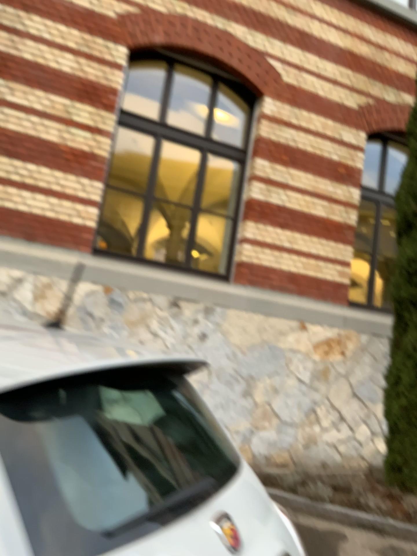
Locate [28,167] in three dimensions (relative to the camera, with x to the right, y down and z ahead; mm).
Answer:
(-1773, -1035, 4648)

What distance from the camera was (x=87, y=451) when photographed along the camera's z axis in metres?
1.07

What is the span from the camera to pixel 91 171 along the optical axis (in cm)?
490

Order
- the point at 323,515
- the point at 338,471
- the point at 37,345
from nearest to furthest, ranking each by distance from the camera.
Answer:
the point at 37,345, the point at 323,515, the point at 338,471

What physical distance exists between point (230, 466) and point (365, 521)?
305cm

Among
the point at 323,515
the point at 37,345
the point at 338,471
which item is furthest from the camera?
the point at 338,471

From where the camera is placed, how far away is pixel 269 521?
4.99 feet

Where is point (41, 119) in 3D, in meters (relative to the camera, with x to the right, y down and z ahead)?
(-1.67, -1.53, 4.72)

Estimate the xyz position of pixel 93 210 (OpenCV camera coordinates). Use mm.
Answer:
(-1191, -639, 4902)

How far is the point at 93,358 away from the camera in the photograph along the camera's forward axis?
3.79 ft

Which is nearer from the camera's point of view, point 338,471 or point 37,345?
point 37,345

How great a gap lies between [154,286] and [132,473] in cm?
385

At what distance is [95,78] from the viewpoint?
16.2 ft

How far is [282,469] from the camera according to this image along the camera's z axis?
4578mm

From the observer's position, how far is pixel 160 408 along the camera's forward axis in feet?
4.60

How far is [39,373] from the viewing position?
100cm

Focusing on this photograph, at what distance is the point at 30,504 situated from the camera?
0.90m

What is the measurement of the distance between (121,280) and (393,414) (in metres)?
2.90

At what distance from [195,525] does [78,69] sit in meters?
4.78

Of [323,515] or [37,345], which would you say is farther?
[323,515]

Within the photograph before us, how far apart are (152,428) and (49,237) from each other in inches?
148

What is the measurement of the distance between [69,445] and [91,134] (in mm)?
4375
